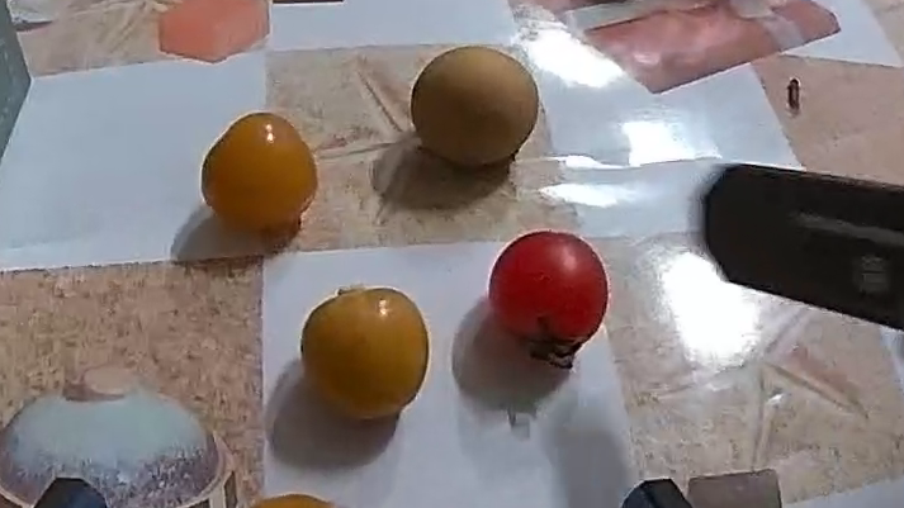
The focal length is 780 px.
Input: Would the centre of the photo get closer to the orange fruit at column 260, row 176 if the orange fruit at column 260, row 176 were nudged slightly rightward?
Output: Yes
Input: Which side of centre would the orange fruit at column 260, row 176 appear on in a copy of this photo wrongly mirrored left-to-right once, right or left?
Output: Right
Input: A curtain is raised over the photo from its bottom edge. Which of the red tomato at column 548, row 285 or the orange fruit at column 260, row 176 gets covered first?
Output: The red tomato
